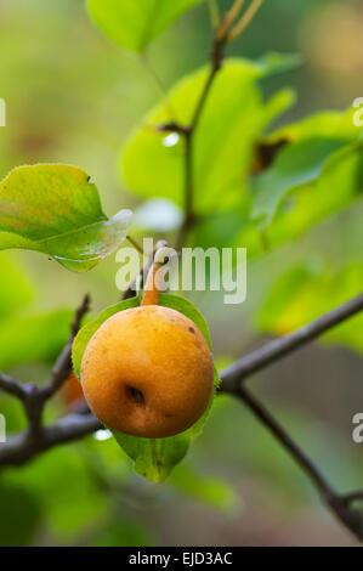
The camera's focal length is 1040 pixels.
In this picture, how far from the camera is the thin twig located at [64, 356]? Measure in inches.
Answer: The depth is 17.3 in.
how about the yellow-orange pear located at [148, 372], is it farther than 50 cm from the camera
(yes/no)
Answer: No
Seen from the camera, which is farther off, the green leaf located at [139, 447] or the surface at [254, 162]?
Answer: The surface at [254, 162], by depth.
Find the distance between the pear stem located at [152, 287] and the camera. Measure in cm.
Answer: I'd estimate 37.1 cm.
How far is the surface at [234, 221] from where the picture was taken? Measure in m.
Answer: It's about 0.559 m away.
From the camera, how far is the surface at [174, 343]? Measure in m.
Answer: Its depth is about 0.336 m.
